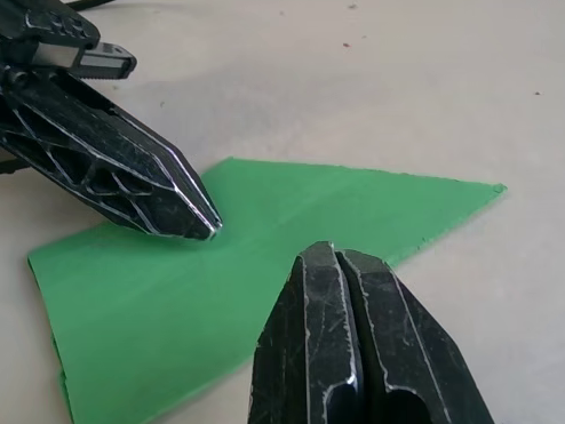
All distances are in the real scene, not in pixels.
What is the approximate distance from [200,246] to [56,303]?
0.157 ft

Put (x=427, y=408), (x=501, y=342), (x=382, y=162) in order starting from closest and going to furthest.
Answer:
(x=427, y=408)
(x=501, y=342)
(x=382, y=162)

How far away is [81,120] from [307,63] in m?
0.12

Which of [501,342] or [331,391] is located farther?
[501,342]

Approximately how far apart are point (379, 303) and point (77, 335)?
104mm

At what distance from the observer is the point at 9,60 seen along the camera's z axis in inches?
5.31

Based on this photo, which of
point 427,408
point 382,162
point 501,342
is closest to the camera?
point 427,408

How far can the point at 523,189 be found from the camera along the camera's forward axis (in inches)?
6.34

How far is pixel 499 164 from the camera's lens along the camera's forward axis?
169 mm

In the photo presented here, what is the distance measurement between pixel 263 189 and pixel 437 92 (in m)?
0.10

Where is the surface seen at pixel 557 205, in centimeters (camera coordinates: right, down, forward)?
(9.9, -0.2, 15.6)

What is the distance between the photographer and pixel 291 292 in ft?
0.25

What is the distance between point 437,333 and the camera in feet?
0.22

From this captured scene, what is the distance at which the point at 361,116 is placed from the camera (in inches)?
7.67

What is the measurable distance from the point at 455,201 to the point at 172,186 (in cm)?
9.9

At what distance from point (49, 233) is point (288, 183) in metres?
0.09

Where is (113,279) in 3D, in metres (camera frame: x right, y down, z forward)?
(-0.055, 0.022, 0.149)

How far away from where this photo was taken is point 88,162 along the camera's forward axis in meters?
0.14

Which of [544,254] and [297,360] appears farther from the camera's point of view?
[544,254]

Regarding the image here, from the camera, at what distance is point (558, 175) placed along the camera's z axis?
0.535ft

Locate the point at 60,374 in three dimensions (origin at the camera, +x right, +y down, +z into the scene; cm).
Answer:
(-6.3, 4.6, 13.1)

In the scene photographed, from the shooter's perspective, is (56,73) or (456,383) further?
(56,73)

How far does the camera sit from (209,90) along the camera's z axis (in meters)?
0.21
